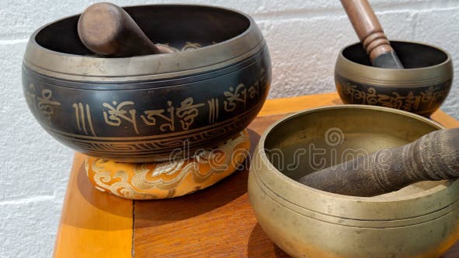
- the black singing bowl near x=150, y=83 estimated length (inches): 6.7
